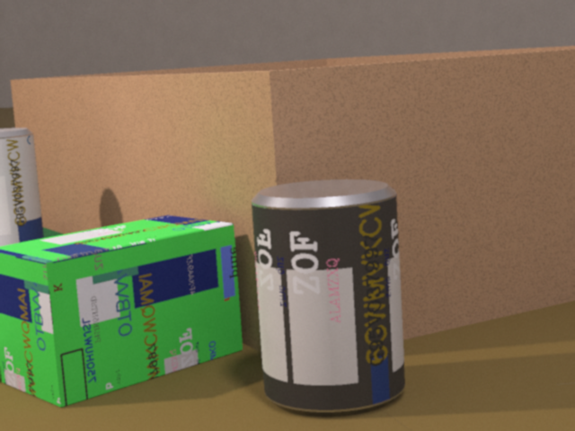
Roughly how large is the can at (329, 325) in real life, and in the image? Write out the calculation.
Physical size ≈ 12.1 cm
Edge pixels: (323, 181), (334, 416)
Size in the image = √((334 − 323)² + (416 − 181)²) = 235 px
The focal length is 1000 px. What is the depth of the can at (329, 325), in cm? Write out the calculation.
Distance = focal length × physical size ÷ size in the image = 1000 × 12.1 ÷ 235 = 51.5 cm
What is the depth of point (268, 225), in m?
0.490
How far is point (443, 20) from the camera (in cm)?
373.1
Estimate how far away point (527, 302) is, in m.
0.665
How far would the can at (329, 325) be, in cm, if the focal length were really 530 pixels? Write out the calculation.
Distance = focal length × physical size ÷ size in the image = 530 × 12.1 ÷ 235 = 27.3 cm
